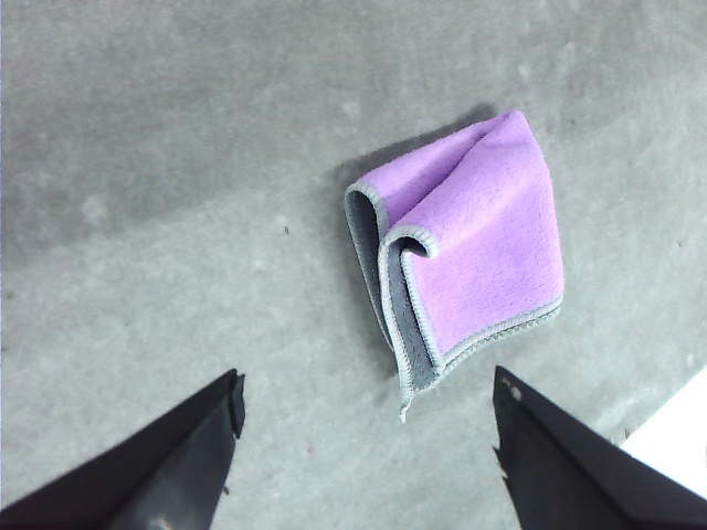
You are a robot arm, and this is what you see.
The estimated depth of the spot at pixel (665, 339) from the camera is 0.43 meters.
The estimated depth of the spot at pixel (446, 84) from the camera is 0.29 meters.
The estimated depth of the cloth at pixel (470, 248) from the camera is 0.29 meters.
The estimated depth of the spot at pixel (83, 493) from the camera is 0.07 meters.
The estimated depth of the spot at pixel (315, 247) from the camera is 0.25 meters.
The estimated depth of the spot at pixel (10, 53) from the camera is 0.18 meters.
